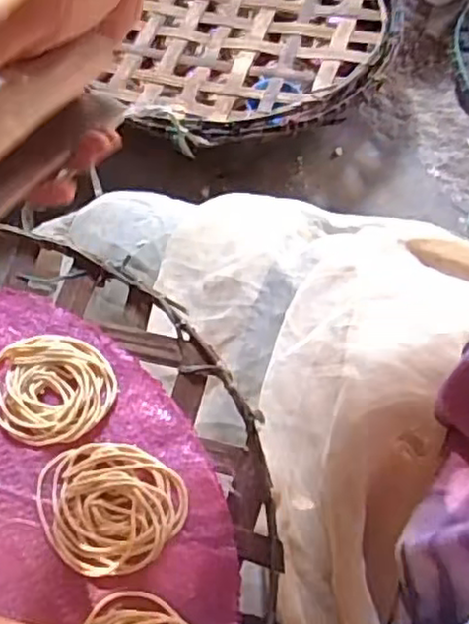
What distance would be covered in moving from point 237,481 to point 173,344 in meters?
0.094

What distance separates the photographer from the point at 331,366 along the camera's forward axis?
1.544 ft

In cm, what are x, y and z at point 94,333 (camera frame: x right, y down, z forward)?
(-9.0, 1.3, 43.1)

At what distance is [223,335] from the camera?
0.530 metres

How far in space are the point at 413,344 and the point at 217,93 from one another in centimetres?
46.3

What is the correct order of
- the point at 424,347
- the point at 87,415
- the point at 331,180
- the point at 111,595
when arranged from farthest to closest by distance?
the point at 331,180
the point at 424,347
the point at 87,415
the point at 111,595

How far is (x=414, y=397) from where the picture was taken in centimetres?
41.9

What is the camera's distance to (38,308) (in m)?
0.435

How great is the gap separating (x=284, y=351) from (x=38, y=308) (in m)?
0.173

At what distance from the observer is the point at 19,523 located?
0.373 metres

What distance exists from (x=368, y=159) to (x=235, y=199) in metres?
0.258

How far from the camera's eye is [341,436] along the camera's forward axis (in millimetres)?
421

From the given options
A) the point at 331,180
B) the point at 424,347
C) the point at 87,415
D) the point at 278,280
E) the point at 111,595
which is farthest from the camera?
the point at 331,180

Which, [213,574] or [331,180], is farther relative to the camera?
[331,180]

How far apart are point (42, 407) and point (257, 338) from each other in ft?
0.607

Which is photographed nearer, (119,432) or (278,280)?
(119,432)

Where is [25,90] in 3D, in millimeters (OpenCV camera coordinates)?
(-89, -95, 281)

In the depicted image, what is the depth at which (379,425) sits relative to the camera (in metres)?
0.417

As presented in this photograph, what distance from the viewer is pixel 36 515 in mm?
377

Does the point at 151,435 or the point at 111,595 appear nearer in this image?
the point at 111,595

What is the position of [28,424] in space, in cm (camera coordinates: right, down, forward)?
(-12.1, 6.6, 39.5)

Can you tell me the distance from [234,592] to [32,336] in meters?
0.189

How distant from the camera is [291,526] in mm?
433
